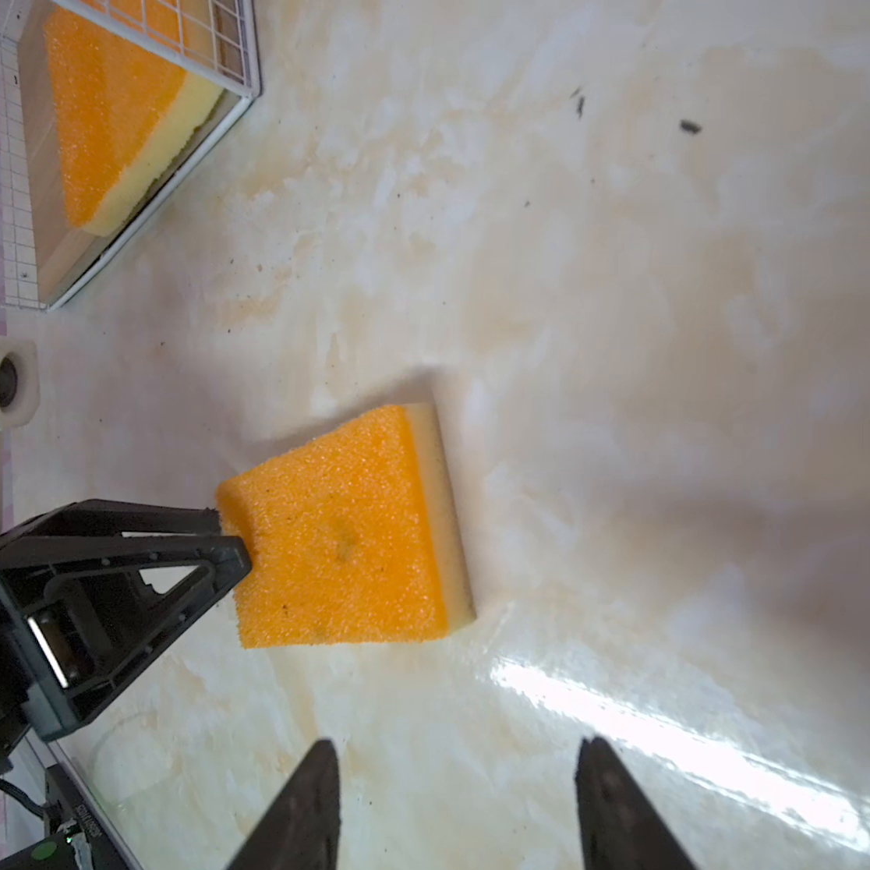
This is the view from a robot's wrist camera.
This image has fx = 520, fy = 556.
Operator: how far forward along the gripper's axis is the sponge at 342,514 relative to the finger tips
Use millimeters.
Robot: 95 millimeters
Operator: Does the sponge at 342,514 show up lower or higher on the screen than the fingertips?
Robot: higher
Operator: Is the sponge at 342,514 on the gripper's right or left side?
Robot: left
